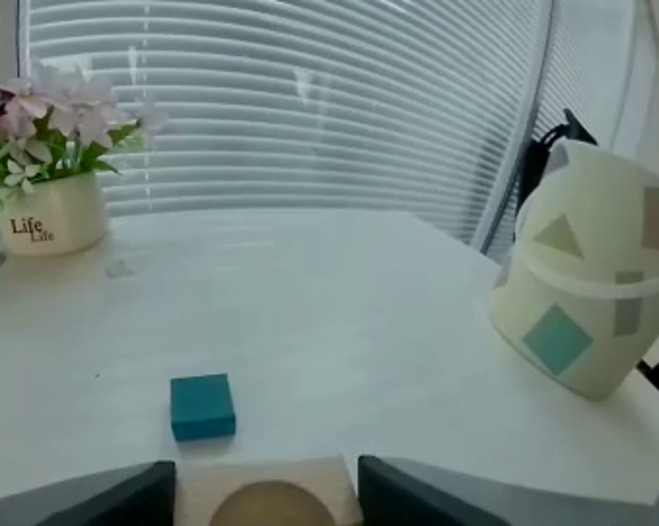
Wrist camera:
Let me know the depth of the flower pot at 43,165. 18.7cm
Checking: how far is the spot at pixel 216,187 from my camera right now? 42.5cm
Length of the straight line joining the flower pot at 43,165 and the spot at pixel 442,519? 34.0cm
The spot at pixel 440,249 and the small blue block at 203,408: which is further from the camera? the spot at pixel 440,249
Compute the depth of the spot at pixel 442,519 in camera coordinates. 4.6cm
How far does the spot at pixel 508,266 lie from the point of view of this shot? 29.0cm
